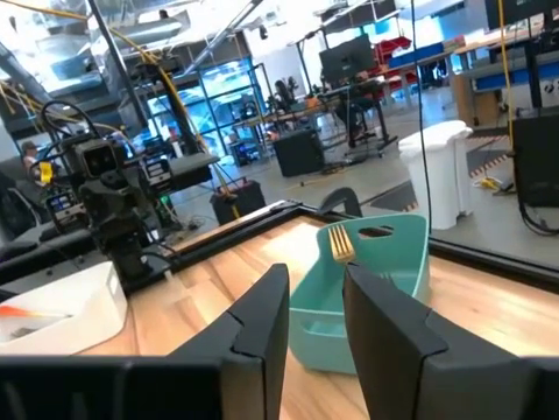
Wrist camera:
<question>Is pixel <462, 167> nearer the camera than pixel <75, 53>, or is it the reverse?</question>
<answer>pixel <462, 167></answer>
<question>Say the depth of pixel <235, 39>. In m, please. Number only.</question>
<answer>5.41</answer>
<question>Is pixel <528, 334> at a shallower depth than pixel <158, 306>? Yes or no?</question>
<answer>yes</answer>
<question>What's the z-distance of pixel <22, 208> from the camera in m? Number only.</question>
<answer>4.67</answer>
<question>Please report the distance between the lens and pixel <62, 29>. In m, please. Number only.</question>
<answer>4.60</answer>
